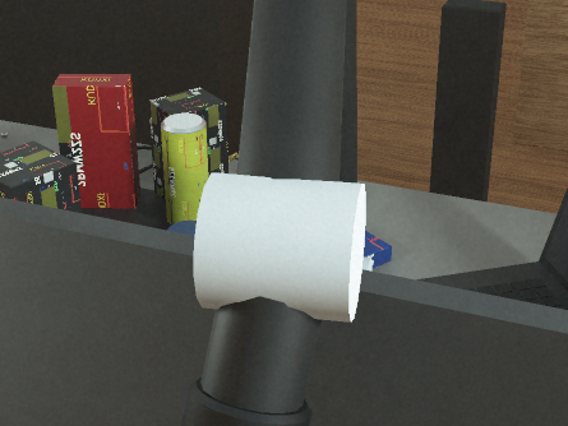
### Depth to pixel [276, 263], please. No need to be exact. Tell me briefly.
0.5 m, roughly.

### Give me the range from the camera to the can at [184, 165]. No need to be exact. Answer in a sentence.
The camera is 1.3 m from the can at [184, 165].

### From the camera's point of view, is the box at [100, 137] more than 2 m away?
no

